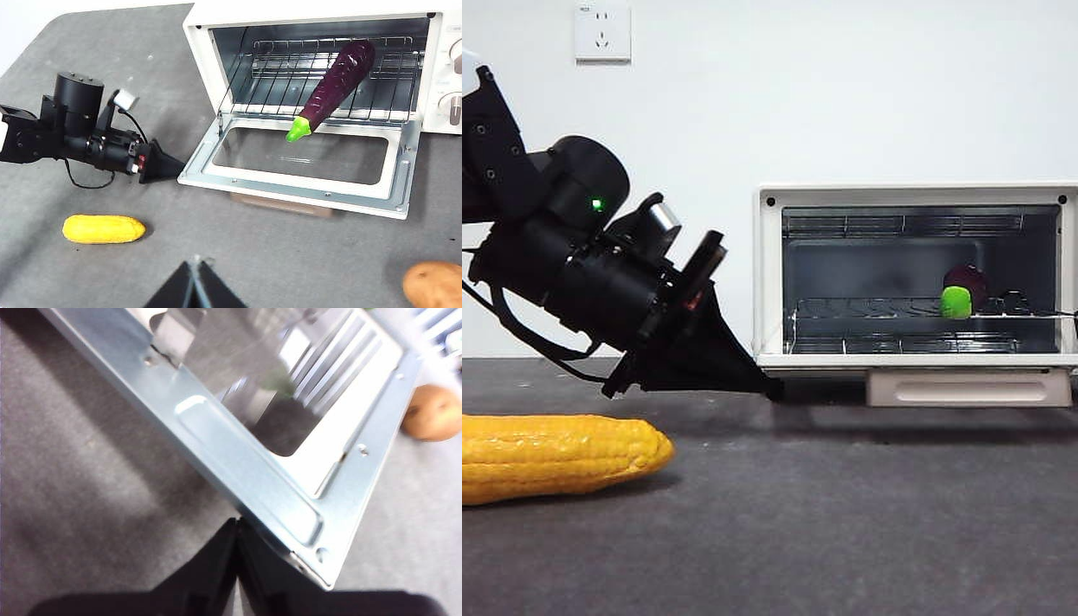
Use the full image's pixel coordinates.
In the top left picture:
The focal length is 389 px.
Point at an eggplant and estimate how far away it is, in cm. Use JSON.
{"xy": [339, 79], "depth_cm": 48.0}
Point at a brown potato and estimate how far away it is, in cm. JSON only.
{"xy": [437, 300], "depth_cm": 37.1}
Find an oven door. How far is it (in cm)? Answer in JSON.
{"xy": [303, 184], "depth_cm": 50.6}
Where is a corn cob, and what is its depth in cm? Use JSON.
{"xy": [104, 228], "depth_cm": 56.5}
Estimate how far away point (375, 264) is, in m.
0.458
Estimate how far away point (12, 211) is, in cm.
70.4
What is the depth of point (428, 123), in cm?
49.5
